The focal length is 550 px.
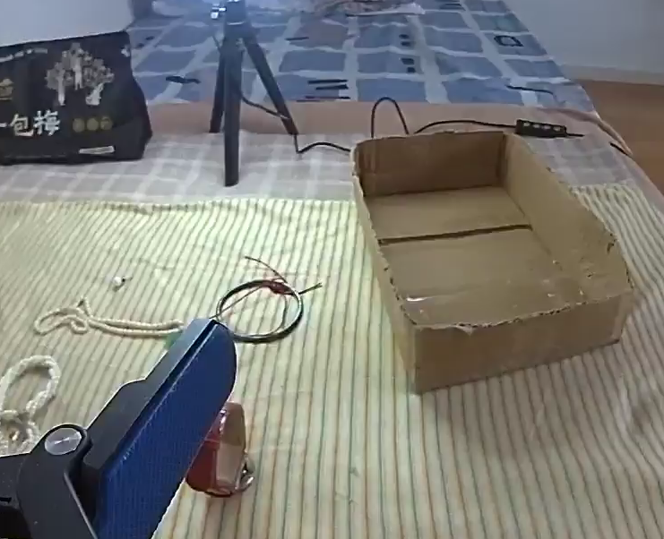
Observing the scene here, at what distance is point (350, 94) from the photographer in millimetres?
830

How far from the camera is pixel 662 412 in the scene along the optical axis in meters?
0.33

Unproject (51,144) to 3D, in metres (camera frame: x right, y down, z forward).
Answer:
(-0.363, -0.135, 0.624)

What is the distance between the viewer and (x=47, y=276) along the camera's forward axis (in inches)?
18.61

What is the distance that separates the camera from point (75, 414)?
35.9cm

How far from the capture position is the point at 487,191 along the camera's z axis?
0.55 m

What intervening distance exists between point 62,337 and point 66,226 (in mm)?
159

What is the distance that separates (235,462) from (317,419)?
6.7cm

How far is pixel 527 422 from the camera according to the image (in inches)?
13.52

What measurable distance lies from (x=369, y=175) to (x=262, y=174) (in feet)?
0.44

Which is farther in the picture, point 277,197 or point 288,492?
point 277,197

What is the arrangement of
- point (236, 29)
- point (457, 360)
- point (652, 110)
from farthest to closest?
point (652, 110), point (236, 29), point (457, 360)

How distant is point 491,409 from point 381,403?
0.07m

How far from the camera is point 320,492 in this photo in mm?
316

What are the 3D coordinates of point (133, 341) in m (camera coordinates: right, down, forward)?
(-0.158, 0.061, 0.415)

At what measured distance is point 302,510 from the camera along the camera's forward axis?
0.31 metres

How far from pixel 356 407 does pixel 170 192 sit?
0.34 meters

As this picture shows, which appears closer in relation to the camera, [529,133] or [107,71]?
[107,71]

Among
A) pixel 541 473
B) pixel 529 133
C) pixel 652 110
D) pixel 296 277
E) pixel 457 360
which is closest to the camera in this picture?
pixel 541 473

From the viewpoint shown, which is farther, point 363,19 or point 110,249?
point 363,19

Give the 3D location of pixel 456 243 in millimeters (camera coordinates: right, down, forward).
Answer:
(111, -22, 487)

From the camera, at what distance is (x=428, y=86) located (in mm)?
854

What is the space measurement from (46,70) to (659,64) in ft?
6.44
